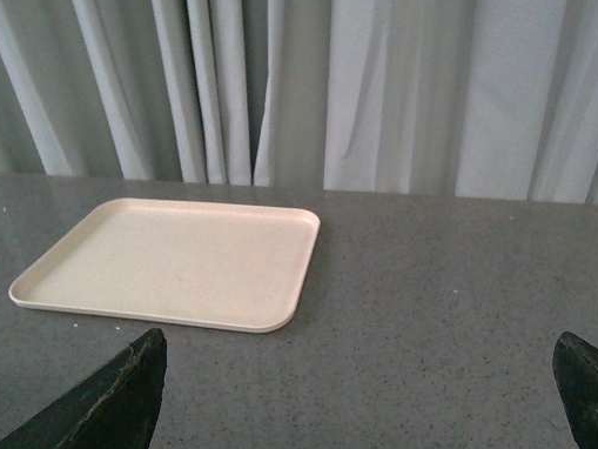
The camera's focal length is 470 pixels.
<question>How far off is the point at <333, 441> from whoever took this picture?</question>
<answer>340 mm</answer>
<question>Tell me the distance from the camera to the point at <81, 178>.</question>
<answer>765 mm</answer>
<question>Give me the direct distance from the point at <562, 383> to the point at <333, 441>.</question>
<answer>280 mm</answer>
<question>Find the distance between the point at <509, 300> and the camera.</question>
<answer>467 mm</answer>
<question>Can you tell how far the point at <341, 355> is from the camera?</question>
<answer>413 mm</answer>
